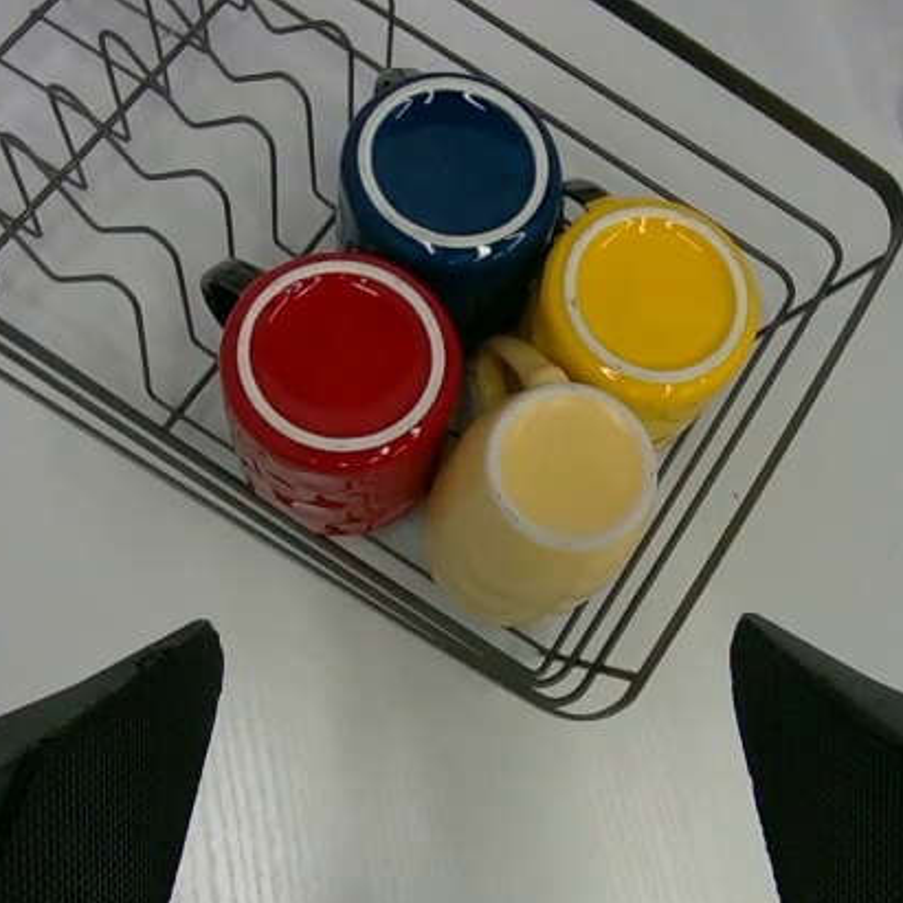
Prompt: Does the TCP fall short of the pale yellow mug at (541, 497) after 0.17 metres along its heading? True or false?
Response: false

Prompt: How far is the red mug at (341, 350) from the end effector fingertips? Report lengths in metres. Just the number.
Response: 0.169

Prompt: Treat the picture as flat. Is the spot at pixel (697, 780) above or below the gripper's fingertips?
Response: below

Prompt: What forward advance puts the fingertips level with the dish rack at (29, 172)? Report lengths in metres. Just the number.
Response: 0.294

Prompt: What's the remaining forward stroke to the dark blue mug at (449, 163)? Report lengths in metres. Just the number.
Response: 0.222

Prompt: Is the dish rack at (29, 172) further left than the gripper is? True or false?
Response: true

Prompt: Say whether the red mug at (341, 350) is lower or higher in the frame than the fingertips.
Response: higher

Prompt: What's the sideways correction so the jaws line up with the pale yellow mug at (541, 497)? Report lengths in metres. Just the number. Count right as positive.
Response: 0.022

